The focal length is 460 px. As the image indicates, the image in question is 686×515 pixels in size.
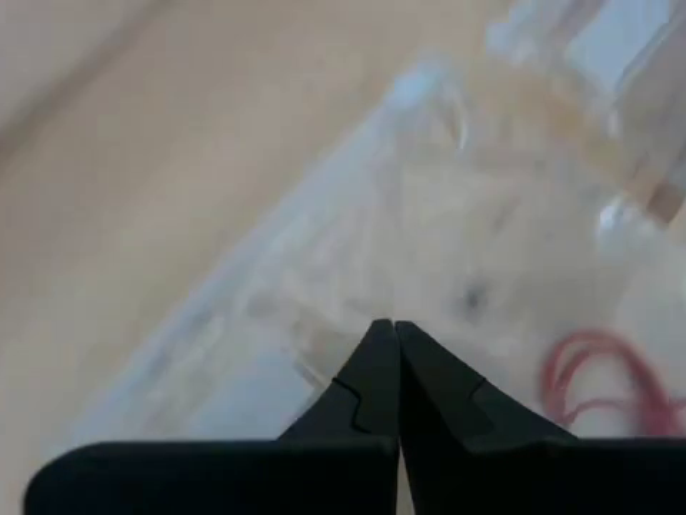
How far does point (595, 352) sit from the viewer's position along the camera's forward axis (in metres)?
0.13

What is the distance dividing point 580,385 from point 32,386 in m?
0.14

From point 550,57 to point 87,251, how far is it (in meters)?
0.15

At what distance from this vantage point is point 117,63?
13.9 centimetres

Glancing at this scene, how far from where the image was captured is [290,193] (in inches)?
5.19

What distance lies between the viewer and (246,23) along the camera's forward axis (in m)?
0.15

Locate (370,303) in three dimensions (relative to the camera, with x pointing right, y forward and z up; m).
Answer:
(0.008, 0.126, -0.013)

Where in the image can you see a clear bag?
[363, 242]

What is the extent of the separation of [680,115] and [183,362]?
0.562ft

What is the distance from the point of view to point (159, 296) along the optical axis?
0.12 m

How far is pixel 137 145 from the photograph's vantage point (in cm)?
13.2

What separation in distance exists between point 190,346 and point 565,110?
0.436 feet

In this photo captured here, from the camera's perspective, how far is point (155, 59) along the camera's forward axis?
14.0 centimetres

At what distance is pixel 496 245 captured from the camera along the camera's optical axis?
0.435 ft

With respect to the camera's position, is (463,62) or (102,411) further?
(463,62)

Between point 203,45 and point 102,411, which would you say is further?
point 203,45

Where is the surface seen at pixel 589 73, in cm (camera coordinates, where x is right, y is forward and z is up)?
(8.1, 15.0, 6.0)
